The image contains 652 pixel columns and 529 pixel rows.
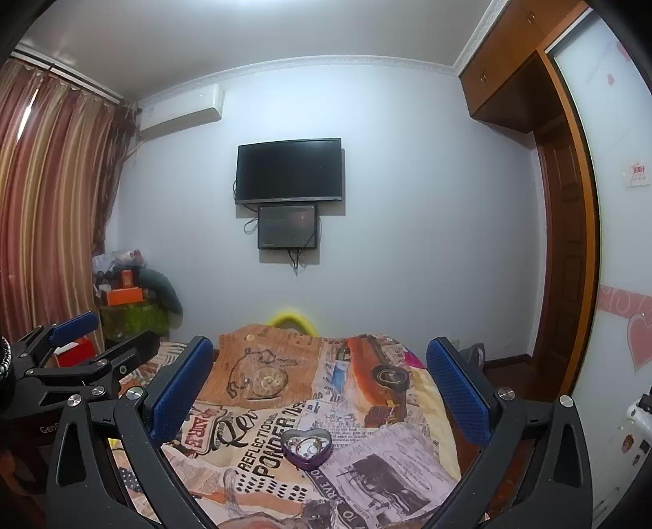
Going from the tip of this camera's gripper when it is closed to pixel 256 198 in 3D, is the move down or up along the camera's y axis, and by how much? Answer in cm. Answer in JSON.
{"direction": "up", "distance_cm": 50.1}

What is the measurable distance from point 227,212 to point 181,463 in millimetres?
1634

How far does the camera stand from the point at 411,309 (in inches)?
64.95

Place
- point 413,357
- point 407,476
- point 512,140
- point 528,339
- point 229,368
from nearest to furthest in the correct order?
point 407,476
point 229,368
point 413,357
point 512,140
point 528,339

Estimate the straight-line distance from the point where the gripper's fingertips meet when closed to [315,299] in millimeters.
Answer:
1581

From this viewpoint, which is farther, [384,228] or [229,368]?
[384,228]

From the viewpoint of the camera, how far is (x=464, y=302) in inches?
63.37

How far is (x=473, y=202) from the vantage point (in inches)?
60.31

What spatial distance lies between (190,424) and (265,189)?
1.441 m

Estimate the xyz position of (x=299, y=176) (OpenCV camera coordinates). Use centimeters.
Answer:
(-11.8, -60.2, 156.3)

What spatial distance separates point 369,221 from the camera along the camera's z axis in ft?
5.314

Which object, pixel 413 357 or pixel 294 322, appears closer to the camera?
pixel 413 357

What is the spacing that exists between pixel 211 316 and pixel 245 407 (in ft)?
4.129

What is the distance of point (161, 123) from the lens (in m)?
1.565

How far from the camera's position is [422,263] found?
1612mm

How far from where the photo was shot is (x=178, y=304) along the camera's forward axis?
1.719m

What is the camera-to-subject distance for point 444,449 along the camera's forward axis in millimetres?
410

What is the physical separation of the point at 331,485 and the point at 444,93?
7.667ft

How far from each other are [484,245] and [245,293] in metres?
1.780

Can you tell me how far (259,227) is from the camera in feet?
5.276

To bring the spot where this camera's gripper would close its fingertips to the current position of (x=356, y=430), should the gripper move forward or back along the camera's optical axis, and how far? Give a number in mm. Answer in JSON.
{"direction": "forward", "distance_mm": 340}

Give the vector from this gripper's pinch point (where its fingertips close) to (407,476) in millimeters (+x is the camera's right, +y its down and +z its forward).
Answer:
(156, 328, 178)

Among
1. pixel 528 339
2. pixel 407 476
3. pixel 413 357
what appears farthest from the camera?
pixel 528 339

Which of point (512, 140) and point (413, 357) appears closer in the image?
point (413, 357)

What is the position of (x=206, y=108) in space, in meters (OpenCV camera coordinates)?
(-0.849, -1.225, 1.506)

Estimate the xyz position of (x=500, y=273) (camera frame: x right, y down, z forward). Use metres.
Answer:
(1.394, 0.036, 1.557)

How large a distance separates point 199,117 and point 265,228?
1124 millimetres
